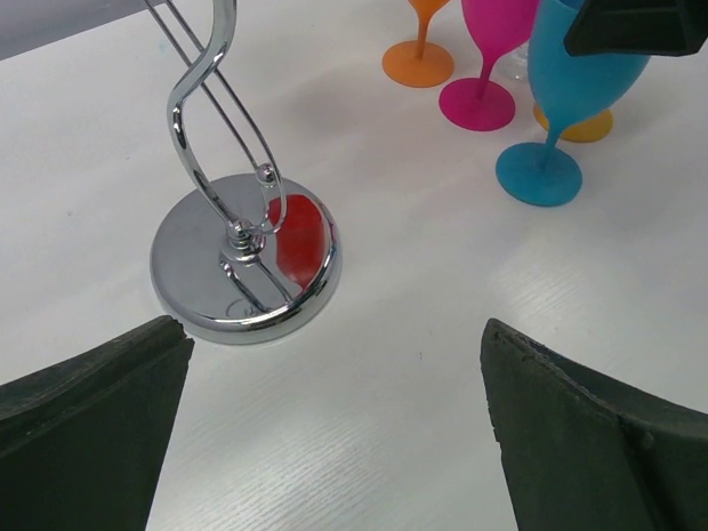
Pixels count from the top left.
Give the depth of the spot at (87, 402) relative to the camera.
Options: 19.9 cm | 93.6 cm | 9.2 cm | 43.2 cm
9.2 cm
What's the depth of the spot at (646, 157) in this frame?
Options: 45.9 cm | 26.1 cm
45.9 cm
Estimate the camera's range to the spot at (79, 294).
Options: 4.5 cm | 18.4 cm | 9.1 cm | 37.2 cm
37.2 cm
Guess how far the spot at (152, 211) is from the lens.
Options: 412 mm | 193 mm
412 mm
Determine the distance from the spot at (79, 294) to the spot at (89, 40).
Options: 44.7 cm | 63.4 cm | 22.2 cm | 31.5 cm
31.5 cm
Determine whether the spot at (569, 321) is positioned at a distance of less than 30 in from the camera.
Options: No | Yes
Yes
